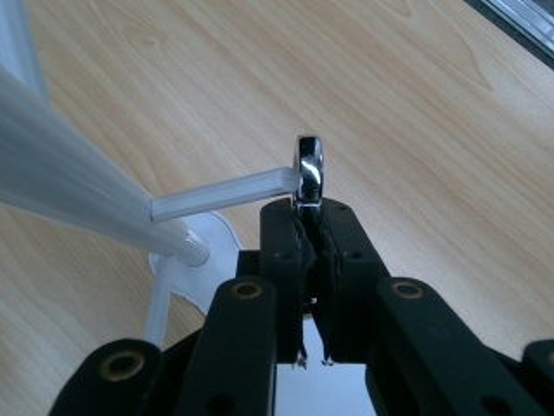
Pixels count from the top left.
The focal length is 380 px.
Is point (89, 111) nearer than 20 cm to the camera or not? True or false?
false
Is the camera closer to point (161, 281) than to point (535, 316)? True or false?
true
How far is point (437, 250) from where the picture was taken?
about 25.9 cm
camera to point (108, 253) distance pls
about 25.5 cm
